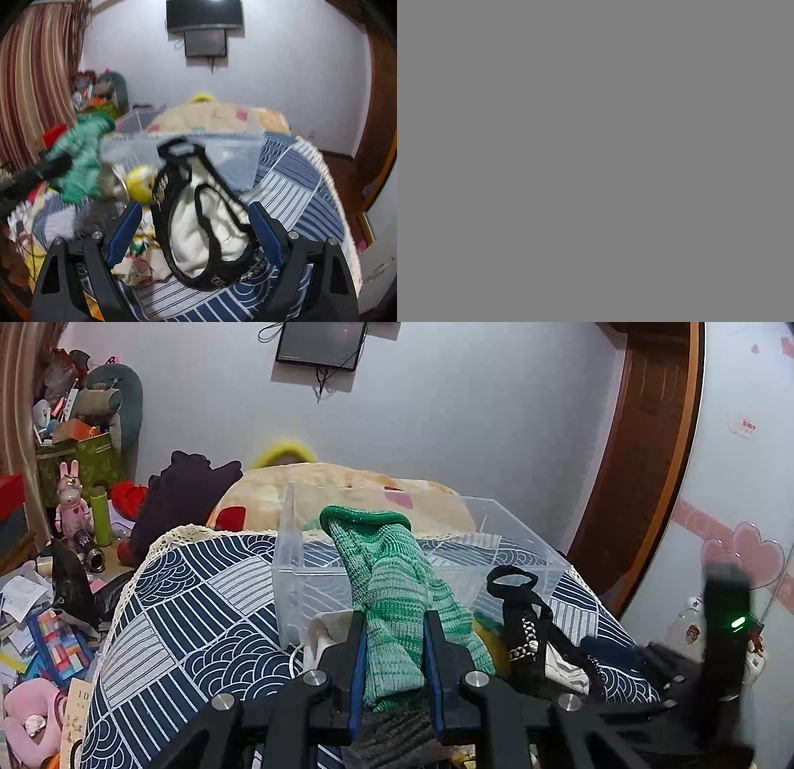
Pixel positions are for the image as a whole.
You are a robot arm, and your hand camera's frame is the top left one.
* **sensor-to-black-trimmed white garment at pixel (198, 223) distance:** 11.9 centimeters
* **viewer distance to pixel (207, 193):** 13.2 centimeters
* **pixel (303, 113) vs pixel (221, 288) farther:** pixel (303, 113)
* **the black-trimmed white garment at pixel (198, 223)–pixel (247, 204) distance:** 7.9 centimeters
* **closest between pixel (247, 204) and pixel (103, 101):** pixel (247, 204)
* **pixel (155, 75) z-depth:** 141.7 centimeters
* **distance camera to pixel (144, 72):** 141.1 centimeters
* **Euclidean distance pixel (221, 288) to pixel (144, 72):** 182.2 centimeters
